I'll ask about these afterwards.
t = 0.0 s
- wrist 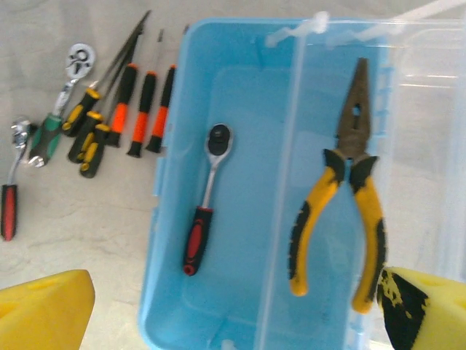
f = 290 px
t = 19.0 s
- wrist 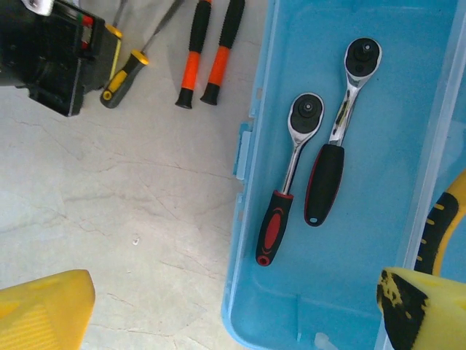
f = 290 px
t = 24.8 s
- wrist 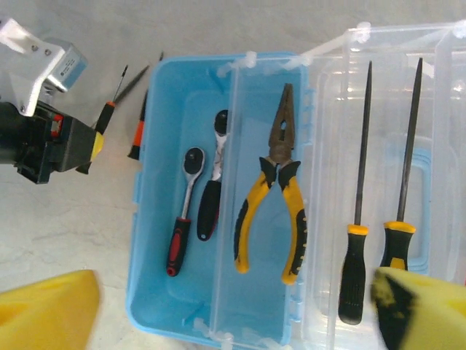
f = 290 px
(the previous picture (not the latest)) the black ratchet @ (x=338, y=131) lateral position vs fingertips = Right by 8.5 centimeters
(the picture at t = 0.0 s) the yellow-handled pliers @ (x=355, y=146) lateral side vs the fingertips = Right
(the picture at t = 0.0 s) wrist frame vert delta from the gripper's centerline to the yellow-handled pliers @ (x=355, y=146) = Up by 0.8 centimeters
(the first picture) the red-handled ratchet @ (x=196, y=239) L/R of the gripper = Left
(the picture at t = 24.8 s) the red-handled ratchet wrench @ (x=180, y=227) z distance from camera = 32.3 centimeters
